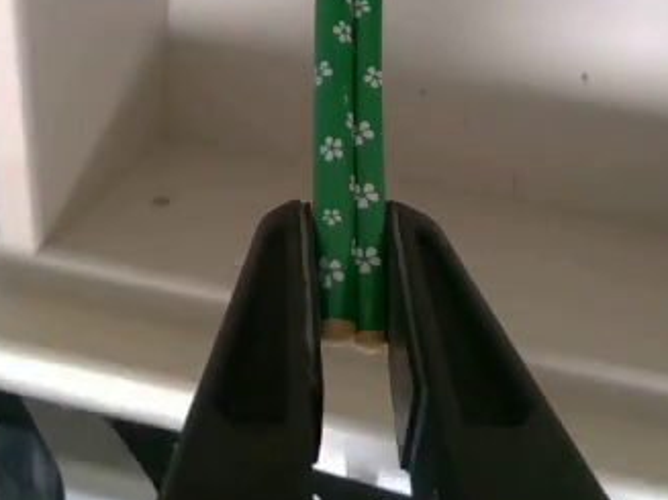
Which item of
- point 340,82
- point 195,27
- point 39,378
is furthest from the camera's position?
point 195,27

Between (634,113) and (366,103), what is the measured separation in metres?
0.240

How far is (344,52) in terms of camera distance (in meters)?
0.147

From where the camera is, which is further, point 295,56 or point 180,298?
point 295,56

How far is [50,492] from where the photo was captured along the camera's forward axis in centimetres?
31.9

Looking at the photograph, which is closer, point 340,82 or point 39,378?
point 340,82

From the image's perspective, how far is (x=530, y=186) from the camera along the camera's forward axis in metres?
0.359

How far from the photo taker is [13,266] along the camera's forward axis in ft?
0.816

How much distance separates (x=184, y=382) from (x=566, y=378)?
13.3cm

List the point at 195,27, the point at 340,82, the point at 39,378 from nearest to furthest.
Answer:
the point at 340,82, the point at 39,378, the point at 195,27

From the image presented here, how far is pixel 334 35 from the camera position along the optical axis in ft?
0.480

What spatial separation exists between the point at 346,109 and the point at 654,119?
25.1 cm

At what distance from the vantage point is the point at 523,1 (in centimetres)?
31.8

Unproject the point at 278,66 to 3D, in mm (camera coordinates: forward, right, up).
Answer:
(342, -29, 95)

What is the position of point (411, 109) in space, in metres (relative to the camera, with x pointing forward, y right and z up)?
(0.346, 0.040, 0.073)

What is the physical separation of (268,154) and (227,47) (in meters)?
0.059

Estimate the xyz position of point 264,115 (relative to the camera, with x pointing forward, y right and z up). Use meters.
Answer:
(0.352, -0.037, 0.072)

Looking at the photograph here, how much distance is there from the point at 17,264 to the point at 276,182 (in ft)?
0.438

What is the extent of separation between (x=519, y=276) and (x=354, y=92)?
16.9cm

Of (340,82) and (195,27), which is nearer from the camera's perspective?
(340,82)

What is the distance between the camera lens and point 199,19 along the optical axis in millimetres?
330

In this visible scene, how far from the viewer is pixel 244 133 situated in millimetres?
356

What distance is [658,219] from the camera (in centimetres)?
35.7
